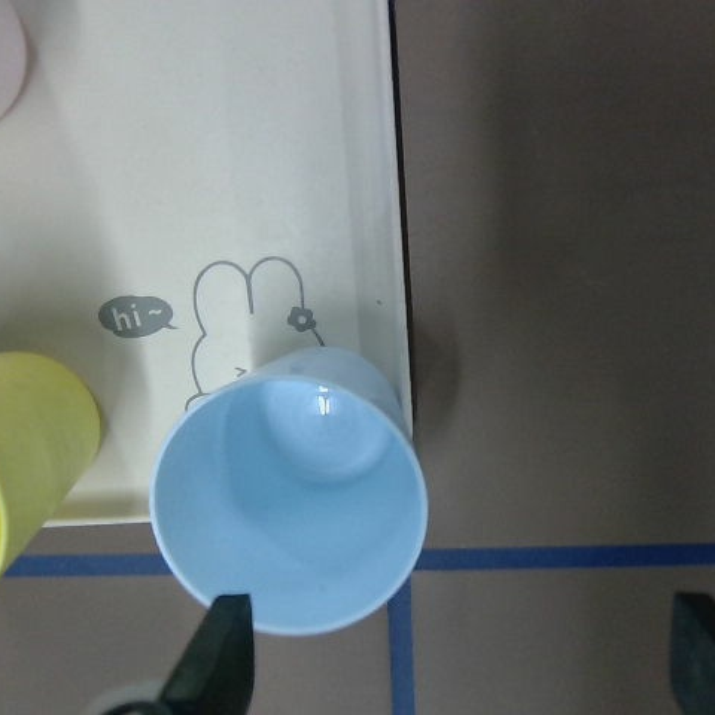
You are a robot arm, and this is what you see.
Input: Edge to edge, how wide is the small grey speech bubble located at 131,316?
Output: 1.4 centimeters
